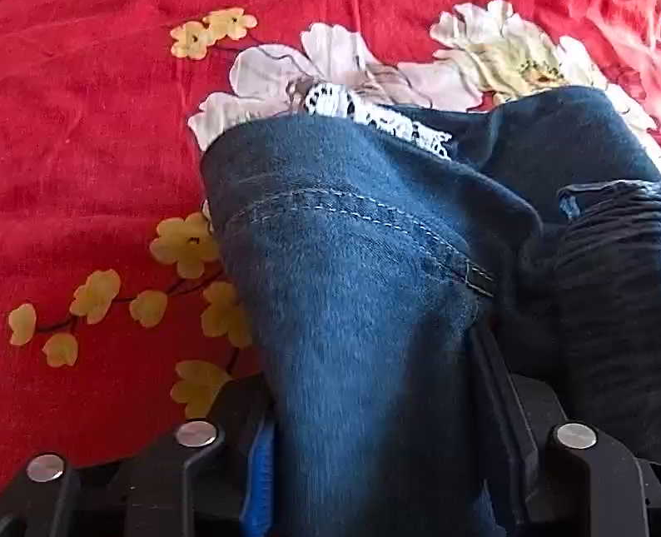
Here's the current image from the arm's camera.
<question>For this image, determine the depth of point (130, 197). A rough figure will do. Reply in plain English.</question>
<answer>0.21 m, roughly.</answer>
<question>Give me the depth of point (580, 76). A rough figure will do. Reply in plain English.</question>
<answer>It's roughly 0.30 m from the lens.</answer>
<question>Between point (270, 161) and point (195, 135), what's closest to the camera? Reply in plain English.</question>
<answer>I'd say point (270, 161).</answer>
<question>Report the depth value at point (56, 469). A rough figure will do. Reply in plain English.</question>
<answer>Depth: 0.07 m.</answer>
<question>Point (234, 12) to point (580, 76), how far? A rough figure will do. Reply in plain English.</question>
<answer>approx 0.23 m</answer>
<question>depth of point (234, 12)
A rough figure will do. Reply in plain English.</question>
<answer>Somewhere near 0.25 m.</answer>
